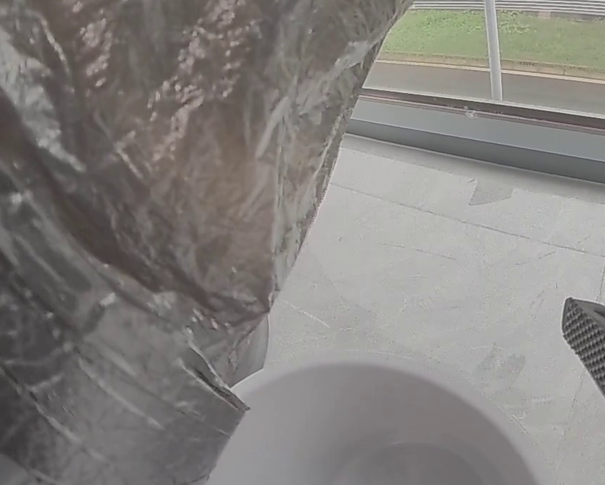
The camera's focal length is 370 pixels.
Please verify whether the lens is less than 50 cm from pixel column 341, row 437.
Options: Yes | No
Yes
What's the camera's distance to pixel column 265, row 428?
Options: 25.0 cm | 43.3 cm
25.0 cm
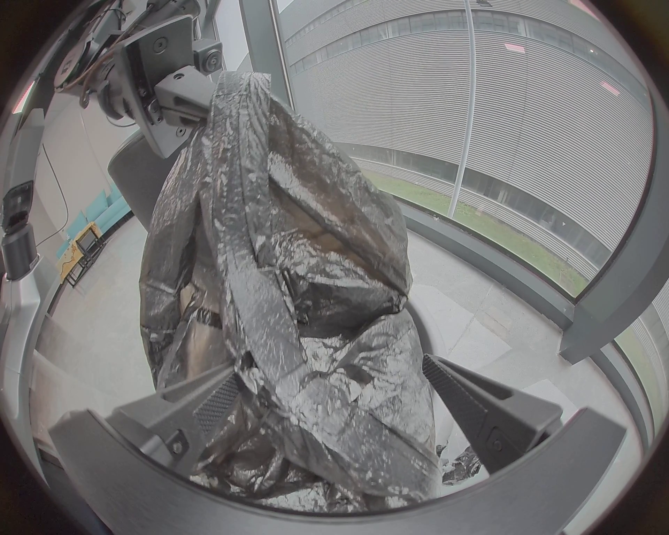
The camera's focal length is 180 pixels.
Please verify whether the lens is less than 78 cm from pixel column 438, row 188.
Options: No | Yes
Yes
